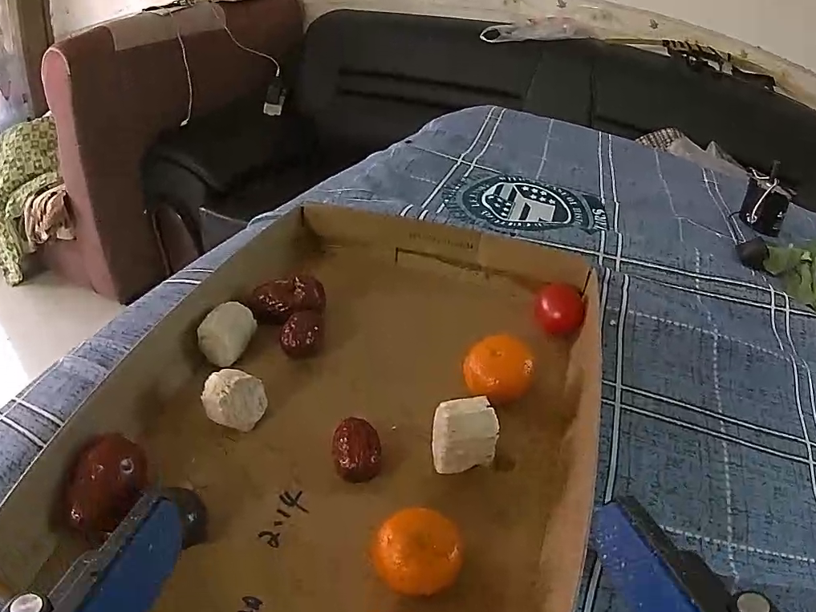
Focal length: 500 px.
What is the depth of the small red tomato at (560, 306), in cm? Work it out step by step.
Physical size ≈ 3.2 cm
Opposite edges: (560, 282), (560, 337)
Apparent size = 337 - 282 = 55 px
Distance = focal length · physical size / apparent size = 500 · 3.2 / 55 = 29.1 cm
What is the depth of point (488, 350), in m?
0.23
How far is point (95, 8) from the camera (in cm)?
192.8
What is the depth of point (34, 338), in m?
1.40
